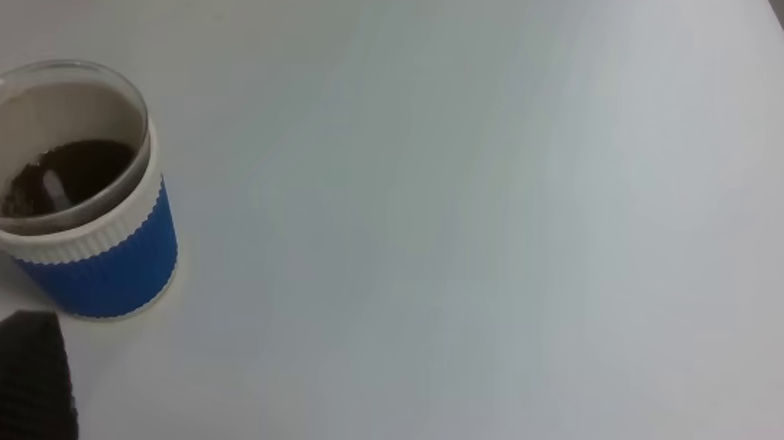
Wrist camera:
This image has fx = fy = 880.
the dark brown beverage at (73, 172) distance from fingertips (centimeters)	25.5
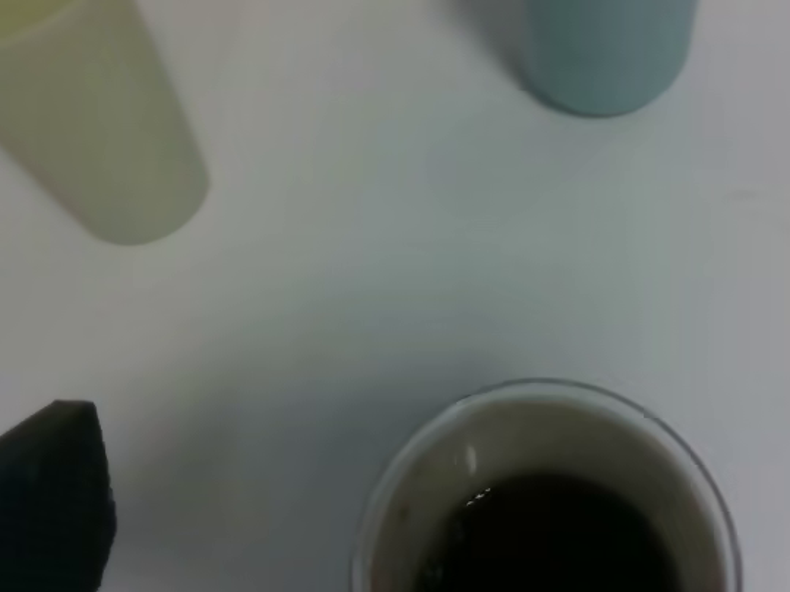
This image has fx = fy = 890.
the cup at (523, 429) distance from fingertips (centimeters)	7.5
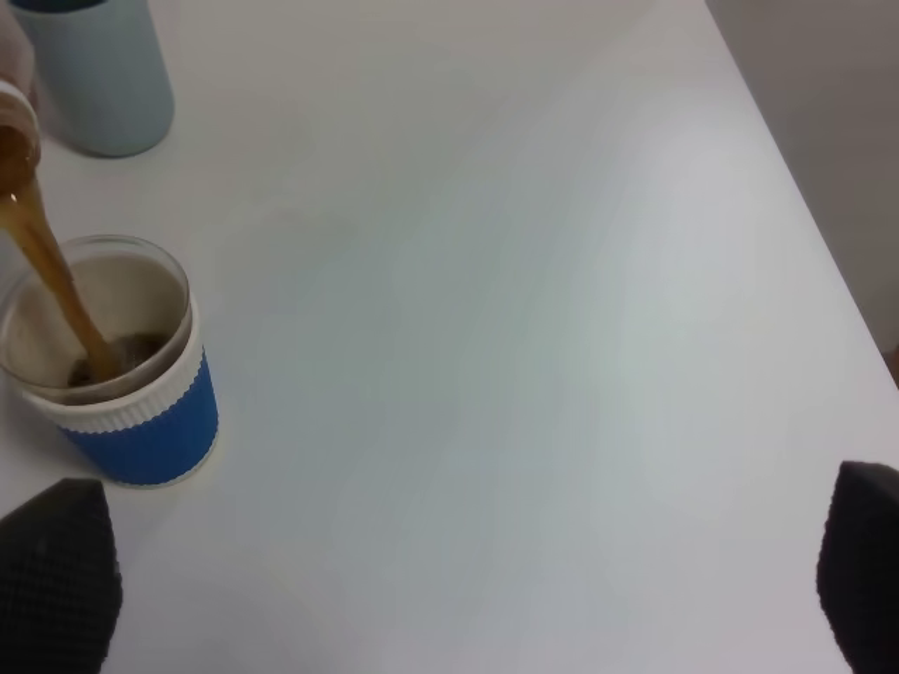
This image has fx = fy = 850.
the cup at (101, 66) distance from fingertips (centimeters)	41.6
